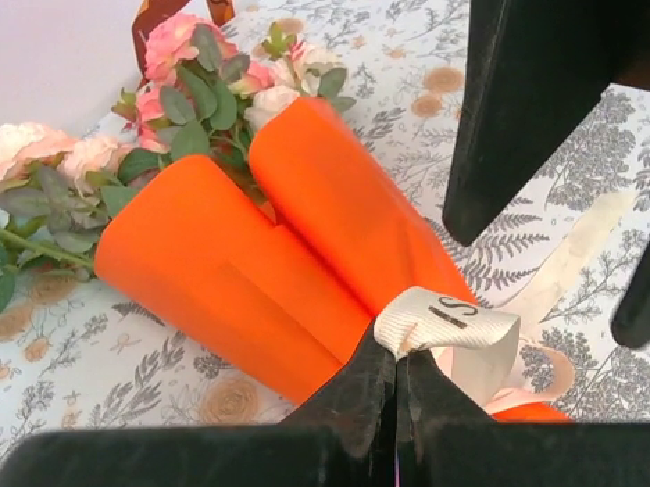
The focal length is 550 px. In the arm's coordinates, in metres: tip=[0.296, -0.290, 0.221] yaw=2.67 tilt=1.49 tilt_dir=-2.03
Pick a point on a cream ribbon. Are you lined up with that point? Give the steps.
Cream ribbon: at (422, 319)
Spot straight below the gripper: (396, 333)
Offset right in the picture ≈ 0.009 m
Offset up in the picture ≈ -0.008 m (measured parallel to the ground, though from here the point appears above the landing spot)
Picture right, in the arm's axes = (cos(yaw), sin(yaw)) = (cos(2.67), sin(2.67)) = (-0.891, 0.454)
Picture up, in the arm's axes = (-sin(yaw), cos(yaw)) = (-0.454, -0.891)
Move = offset right × picture right + offset up × picture up = 0.009 × (-0.891, 0.454) + (-0.008) × (-0.454, -0.891) = (-0.004, 0.011) m
Target = tip + move = (0.296, -0.290) + (-0.004, 0.011) = (0.292, -0.279) m
Length of the move = √((-0.004)² + 0.011²) = 0.012 m
Lined up (within 0.02 m)? 0.012 < 0.02, so yes
